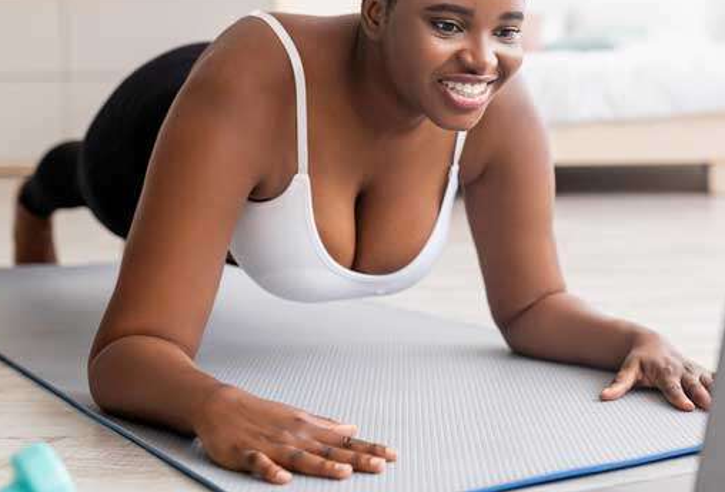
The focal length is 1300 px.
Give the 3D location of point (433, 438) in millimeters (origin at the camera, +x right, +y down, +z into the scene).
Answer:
(76, 207, 1393)

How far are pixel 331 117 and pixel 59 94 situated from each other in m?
5.04

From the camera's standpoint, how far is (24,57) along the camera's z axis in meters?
6.36

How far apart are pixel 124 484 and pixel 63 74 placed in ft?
17.5

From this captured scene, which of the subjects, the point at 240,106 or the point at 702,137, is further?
the point at 702,137

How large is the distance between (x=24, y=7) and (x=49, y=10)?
11 centimetres

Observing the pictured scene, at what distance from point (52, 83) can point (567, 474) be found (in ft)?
18.0

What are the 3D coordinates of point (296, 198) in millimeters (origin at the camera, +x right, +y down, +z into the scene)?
(-81, -57, 1590)

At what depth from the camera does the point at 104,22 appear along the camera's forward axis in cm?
630

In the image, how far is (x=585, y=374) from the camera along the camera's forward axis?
1.69 m

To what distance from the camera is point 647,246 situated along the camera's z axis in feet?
10.9

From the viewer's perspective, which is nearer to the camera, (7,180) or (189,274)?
(189,274)

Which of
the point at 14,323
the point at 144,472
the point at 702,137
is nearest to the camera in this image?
the point at 144,472

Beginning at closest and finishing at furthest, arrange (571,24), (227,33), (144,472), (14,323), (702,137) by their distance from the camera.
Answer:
(144,472) < (227,33) < (14,323) < (702,137) < (571,24)

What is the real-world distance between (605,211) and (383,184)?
2.79 m

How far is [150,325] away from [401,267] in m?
0.40

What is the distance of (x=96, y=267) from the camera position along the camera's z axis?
285 centimetres

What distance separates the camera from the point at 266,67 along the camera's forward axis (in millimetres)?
1543

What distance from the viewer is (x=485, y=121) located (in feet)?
5.59

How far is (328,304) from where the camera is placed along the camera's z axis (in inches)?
93.6

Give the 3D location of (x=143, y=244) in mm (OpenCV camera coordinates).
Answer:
(-243, -2, 1453)

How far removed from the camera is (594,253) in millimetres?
3213
